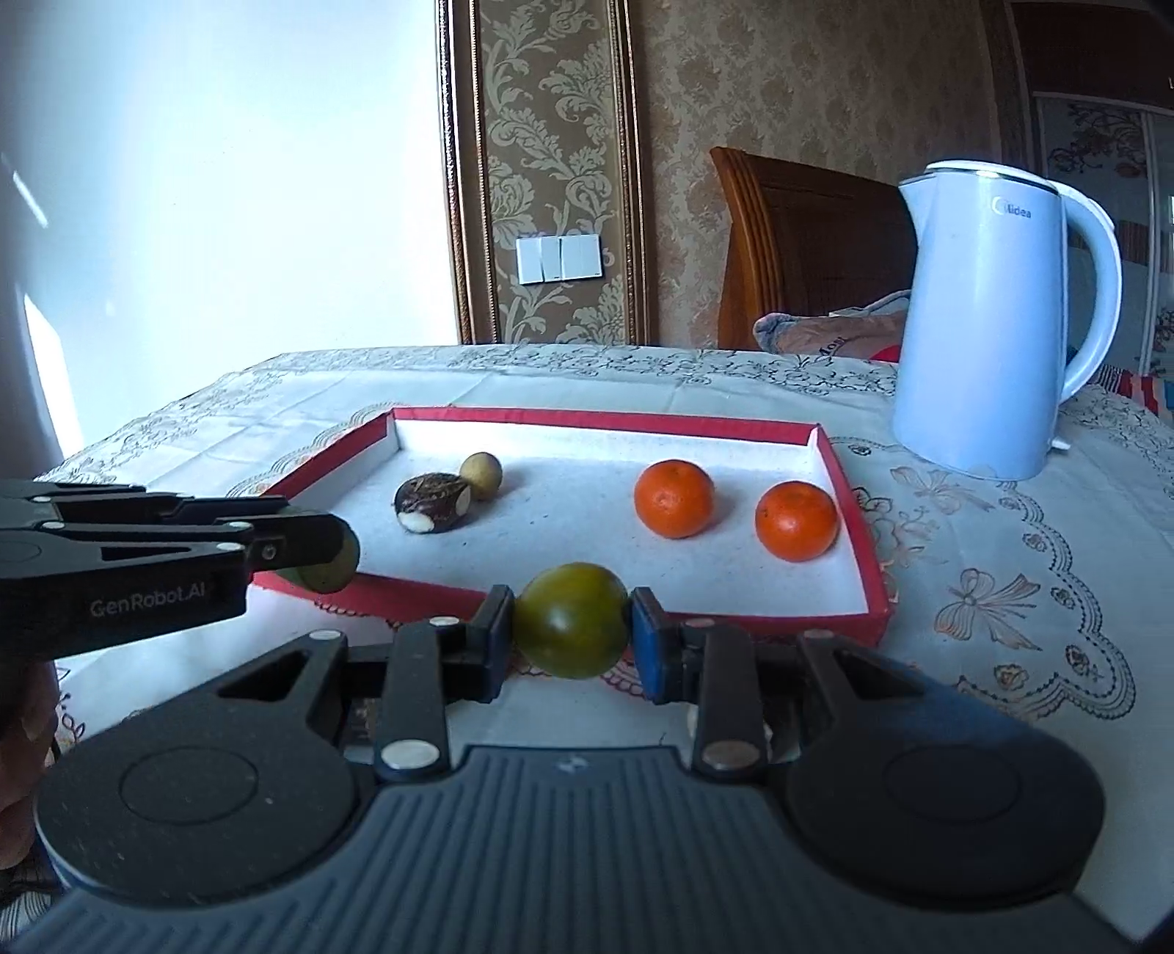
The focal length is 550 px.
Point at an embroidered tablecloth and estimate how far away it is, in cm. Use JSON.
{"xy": [1028, 558], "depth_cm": 22.6}
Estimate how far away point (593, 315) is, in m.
1.09
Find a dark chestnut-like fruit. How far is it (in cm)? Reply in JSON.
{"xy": [434, 501], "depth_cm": 29.7}
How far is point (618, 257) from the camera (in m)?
1.07
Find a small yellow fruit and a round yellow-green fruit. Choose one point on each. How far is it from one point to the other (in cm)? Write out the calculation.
Small yellow fruit: at (481, 475), depth ≈ 32.8 cm
Round yellow-green fruit: at (571, 617), depth ≈ 12.3 cm
Offset across the image ≈ 6.1 cm
Depth offset = 32.8 - 12.3 = 20.5 cm
Total distance = √(offset across the image² + depth offset²) = √(6.1² + 20.5²) = 21.4 cm
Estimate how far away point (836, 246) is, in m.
1.24
